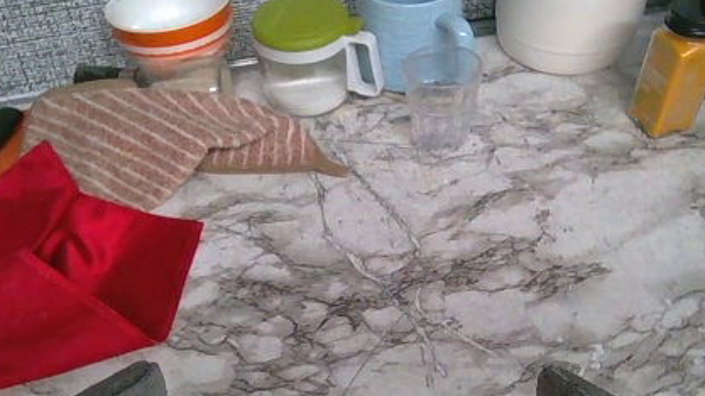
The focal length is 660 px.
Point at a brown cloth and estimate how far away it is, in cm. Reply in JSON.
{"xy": [131, 143], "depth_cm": 53.6}
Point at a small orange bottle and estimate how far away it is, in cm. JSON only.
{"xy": [683, 56], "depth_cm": 50.1}
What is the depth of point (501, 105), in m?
0.602
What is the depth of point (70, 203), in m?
0.512
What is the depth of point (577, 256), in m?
0.489
